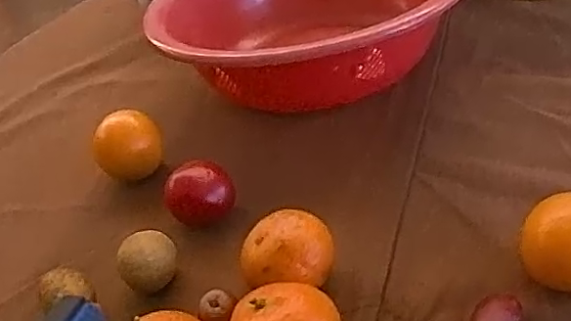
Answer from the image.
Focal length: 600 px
To crop this photo so the small red fruit at pixel column 200, row 194 is cut out but the small orange at pixel column 570, row 234 stays in, which side should be trimmed: left or right?
left
Which half of a mirrored copy of this photo contains the small orange at pixel column 570, row 234, left or right?
left
